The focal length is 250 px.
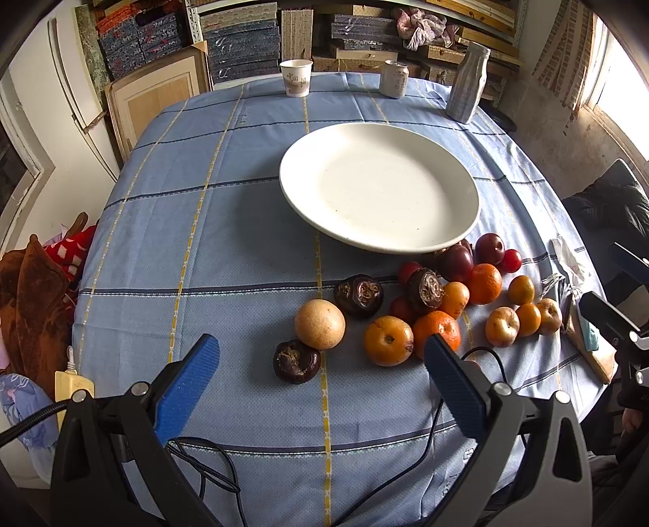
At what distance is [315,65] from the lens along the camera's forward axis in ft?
3.37

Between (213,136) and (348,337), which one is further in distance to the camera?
(213,136)

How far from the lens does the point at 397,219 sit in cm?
27.7

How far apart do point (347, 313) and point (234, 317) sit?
0.369ft

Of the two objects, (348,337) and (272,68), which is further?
(272,68)

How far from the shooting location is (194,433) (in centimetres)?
17.8

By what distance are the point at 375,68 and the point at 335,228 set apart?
1.36m

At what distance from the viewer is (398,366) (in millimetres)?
215

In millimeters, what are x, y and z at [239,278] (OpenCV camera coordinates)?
(-88, 12, 258)

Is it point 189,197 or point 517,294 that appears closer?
point 517,294

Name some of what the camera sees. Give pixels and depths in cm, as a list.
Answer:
- can (394, 79): 43.2 cm
- paper cup (297, 78): 42.6 cm
- blue checked tablecloth (227, 227): 28.9 cm
- pale round fruit (319, 323): 19.9 cm
- large white plate (467, 178): 28.4 cm
- metal bottle (467, 83): 36.2 cm

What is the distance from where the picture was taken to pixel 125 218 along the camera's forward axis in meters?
0.29

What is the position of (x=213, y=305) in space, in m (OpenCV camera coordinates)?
(-0.112, 0.040, 0.243)

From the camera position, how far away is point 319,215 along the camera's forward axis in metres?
0.27

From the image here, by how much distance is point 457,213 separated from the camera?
0.883ft

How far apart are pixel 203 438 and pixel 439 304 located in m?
0.25

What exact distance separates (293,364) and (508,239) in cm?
33.1

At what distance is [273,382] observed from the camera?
20.8cm
